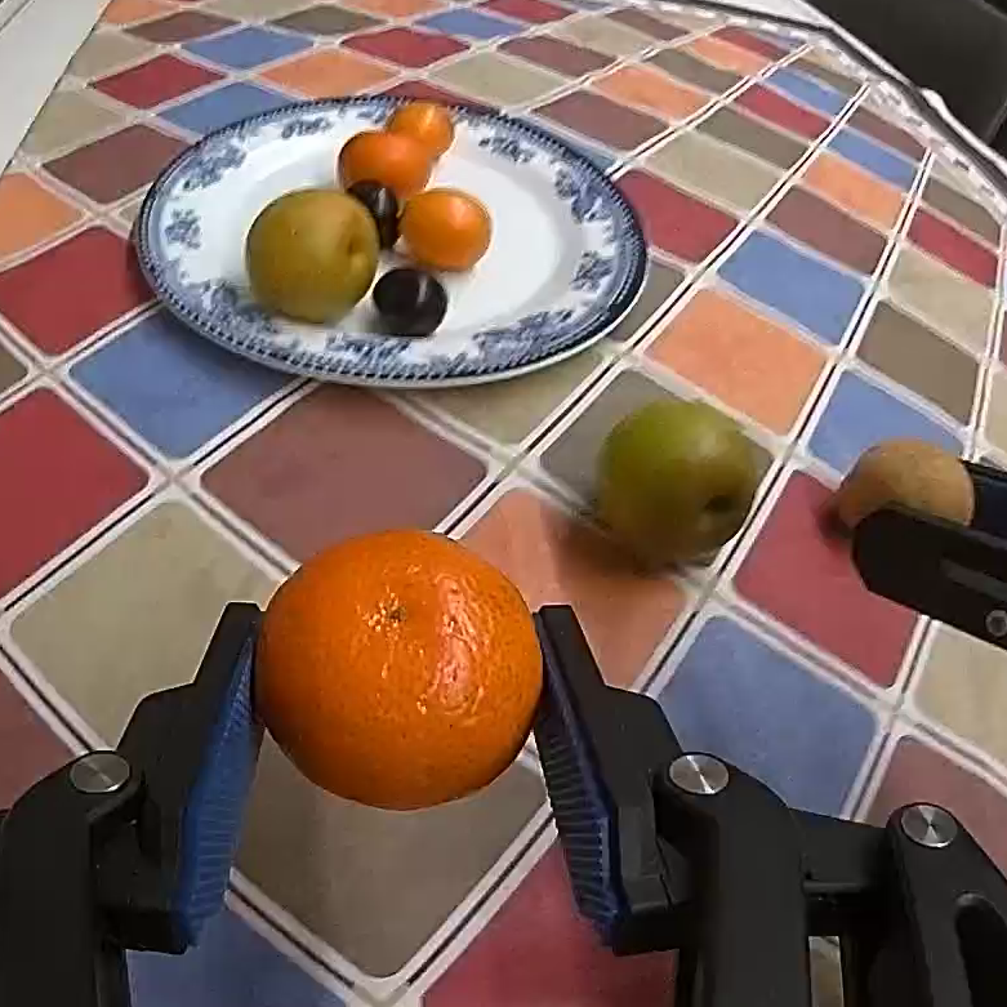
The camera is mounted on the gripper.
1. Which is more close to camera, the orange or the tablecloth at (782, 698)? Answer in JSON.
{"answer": "orange"}
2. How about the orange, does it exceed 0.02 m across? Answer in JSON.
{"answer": true}
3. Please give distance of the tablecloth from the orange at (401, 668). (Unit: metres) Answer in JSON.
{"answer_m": 0.167}
